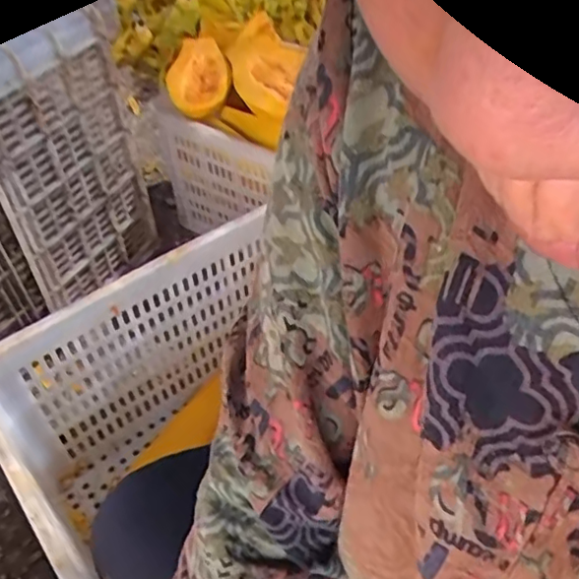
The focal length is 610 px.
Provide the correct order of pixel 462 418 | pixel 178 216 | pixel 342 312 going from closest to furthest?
pixel 462 418, pixel 342 312, pixel 178 216

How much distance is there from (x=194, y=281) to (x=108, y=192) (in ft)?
1.010

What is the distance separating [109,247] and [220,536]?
925mm

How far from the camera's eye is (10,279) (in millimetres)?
997

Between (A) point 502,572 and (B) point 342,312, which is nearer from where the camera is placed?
(A) point 502,572

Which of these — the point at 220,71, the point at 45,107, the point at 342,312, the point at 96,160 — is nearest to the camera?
the point at 342,312

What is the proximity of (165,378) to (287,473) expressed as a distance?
735mm

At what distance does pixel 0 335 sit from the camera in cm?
100.2

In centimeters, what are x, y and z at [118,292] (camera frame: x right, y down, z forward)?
(-23.1, 0.5, 82.7)

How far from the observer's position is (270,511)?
309 mm

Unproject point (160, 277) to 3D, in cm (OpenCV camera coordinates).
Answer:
(-18.3, -1.7, 86.3)

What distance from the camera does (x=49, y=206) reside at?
1.002 m

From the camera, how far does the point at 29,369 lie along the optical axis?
81.7cm

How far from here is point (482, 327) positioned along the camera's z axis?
0.685 ft

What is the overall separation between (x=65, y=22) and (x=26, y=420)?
595mm

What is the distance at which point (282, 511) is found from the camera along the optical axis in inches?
12.13

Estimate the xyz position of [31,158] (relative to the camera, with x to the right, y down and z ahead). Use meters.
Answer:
(-0.392, -0.199, 0.927)

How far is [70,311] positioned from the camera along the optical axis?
80.2 centimetres

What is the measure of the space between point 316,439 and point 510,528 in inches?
3.60

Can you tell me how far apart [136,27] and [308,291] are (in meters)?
2.088

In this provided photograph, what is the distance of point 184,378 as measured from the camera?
3.391 feet

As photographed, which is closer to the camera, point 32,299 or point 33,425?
point 33,425

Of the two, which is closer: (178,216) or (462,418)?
(462,418)
